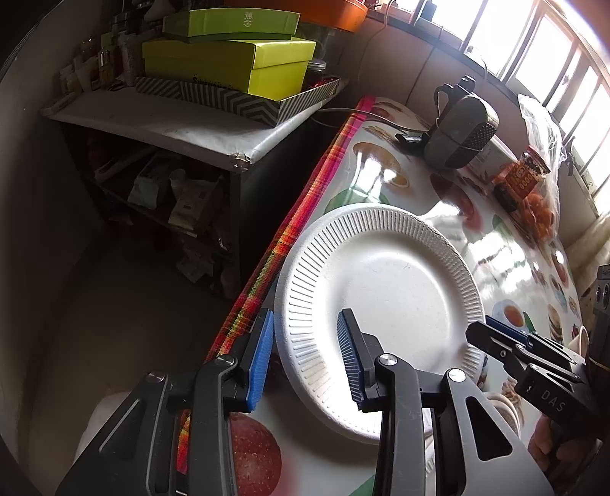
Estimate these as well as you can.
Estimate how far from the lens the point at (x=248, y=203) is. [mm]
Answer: About 329 millimeters
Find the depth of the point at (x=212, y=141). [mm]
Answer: About 221 millimeters
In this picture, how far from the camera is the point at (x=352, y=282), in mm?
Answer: About 156 millimeters
